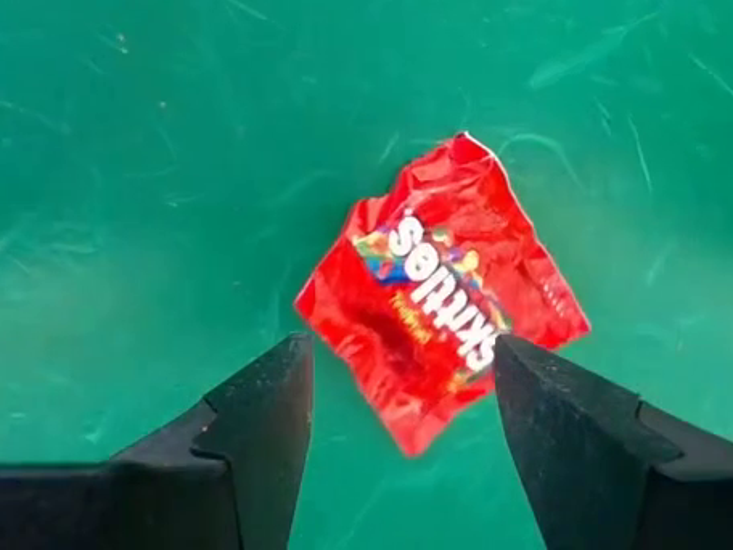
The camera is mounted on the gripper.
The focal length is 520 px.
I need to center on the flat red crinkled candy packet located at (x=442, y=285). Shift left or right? right
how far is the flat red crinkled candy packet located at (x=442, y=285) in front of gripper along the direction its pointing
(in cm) approximately 5.0 centimeters
